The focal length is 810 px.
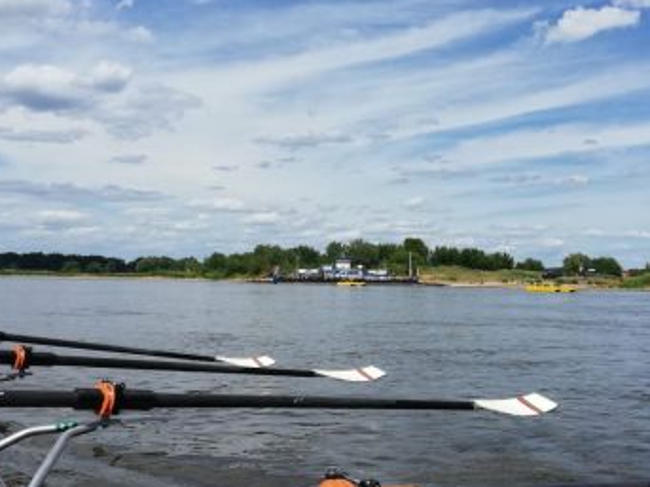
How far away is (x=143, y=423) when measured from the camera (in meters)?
12.2

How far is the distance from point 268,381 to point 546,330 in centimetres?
2055

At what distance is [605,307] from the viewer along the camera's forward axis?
60.8 m

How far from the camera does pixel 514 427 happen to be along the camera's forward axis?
1210cm

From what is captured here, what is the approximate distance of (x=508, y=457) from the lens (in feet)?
33.8

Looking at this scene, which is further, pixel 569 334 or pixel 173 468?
pixel 569 334

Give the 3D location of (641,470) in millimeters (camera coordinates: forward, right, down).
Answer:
(9761, 3868, 2782)

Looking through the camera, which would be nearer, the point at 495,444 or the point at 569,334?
the point at 495,444

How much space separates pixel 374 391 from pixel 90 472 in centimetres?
747

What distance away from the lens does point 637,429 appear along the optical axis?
12.4m

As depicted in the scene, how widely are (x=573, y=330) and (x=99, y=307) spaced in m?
29.0

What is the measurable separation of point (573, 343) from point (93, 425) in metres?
24.7

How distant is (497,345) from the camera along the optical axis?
1075 inches

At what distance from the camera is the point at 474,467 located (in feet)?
32.5

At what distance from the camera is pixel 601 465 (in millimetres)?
10059

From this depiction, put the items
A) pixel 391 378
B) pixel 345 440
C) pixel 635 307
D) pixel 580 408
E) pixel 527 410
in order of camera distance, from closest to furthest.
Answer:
1. pixel 527 410
2. pixel 345 440
3. pixel 580 408
4. pixel 391 378
5. pixel 635 307

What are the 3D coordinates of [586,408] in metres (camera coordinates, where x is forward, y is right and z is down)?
(14.27, 4.66, 2.94)

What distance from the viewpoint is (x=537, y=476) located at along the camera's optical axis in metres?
9.48

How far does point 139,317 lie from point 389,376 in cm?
2420

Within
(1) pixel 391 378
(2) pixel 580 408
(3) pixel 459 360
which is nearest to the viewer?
(2) pixel 580 408

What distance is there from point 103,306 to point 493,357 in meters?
35.2

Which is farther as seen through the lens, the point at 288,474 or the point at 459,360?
the point at 459,360

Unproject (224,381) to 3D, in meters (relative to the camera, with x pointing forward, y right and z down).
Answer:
(16.75, -2.02, 2.82)
